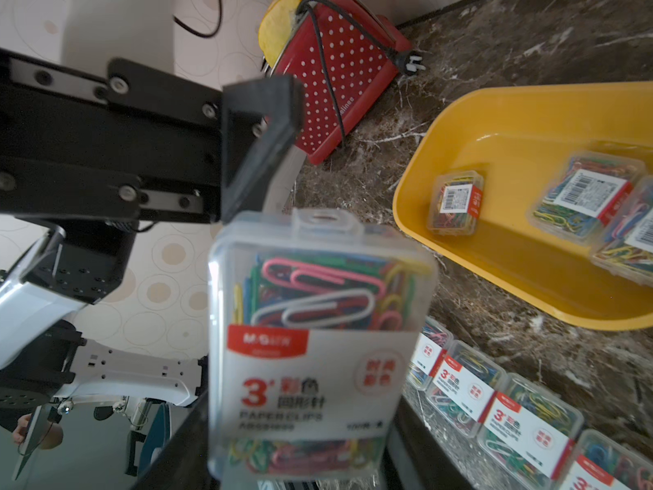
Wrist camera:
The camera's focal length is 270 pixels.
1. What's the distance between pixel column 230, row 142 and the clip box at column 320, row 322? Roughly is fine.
My estimate is 108 mm.
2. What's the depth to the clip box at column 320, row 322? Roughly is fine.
The clip box at column 320, row 322 sits about 62 mm away.
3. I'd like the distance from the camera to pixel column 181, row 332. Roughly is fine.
I'd say 780 mm.
